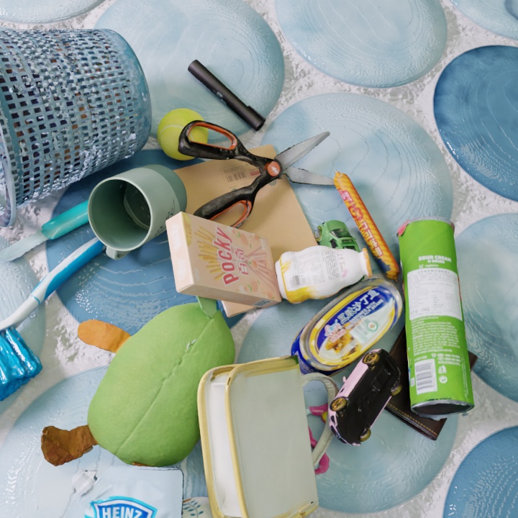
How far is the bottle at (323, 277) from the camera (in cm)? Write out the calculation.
Opposite edges: (277, 279), (370, 261)
True span across the line of sight ≈ 11.1 cm
Span in the image = √((370 − 277)² + (279 − 261)²) = 95 px
Focal length ≈ 660 px
Depth = focal length × true span ÷ span in the image = 660 × 11.1 ÷ 95 = 77.1 cm
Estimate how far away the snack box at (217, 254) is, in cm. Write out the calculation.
Opposite edges: (167, 220), (280, 300)
True span across the line of sight ≈ 15.7 cm
Span in the image = √((280 − 167)² + (300 − 220)²) = 138 px
Depth = focal length × true span ÷ span in the image = 660 × 15.7 ÷ 138 = 75.1 cm
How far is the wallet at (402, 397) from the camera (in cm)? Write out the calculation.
Opposite edges: (472, 352), (428, 438)
True span across the line of sight ≈ 11.6 cm
Span in the image = √((472 − 428)² + (438 − 352)²) = 97 px
Depth = focal length × true span ÷ span in the image = 660 × 11.6 ÷ 97 = 78.9 cm
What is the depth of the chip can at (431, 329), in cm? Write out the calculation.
Opposite edges: (424, 219), (443, 416)
True span across the line of sight ≈ 23.4 cm
Span in the image = √((443 − 424)² + (416 − 219)²) = 198 px
Depth = focal length × true span ÷ span in the image = 660 × 23.4 ÷ 198 = 78.0 cm
